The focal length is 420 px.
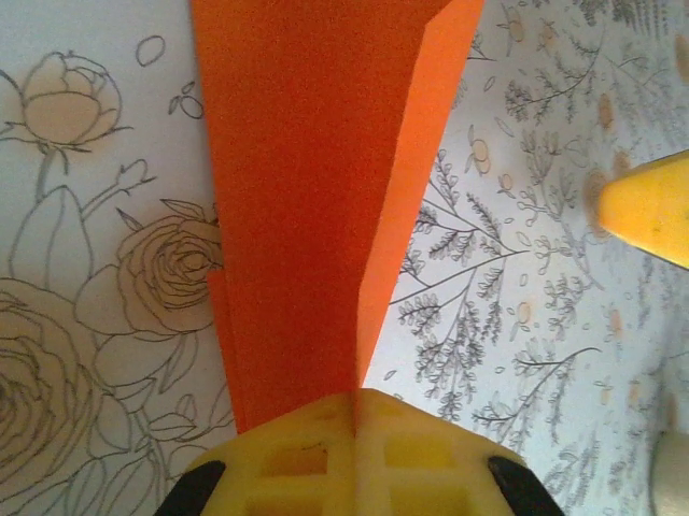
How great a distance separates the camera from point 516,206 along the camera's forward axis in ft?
0.578

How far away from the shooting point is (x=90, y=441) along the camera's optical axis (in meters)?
0.081

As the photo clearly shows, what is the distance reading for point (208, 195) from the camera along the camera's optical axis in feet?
0.319

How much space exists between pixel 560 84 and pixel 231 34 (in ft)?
0.573

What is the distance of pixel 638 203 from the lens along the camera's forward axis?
155 millimetres

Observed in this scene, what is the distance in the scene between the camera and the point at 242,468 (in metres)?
0.062

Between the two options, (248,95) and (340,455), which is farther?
(248,95)

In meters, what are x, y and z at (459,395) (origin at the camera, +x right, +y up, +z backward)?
(0.039, -0.048, -0.148)

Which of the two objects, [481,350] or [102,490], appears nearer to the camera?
[102,490]

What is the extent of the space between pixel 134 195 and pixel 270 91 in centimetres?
3.9

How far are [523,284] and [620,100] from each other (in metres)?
0.161

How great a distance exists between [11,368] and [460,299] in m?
0.126

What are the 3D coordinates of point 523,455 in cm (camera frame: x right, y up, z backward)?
(7.2, -8.1, -17.0)

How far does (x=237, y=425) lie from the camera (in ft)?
0.320

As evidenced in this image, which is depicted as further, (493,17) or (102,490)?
(493,17)

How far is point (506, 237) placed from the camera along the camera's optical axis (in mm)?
171

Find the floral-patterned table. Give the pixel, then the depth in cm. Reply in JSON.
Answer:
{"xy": [98, 270], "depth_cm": 8.3}

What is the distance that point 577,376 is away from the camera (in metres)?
0.202
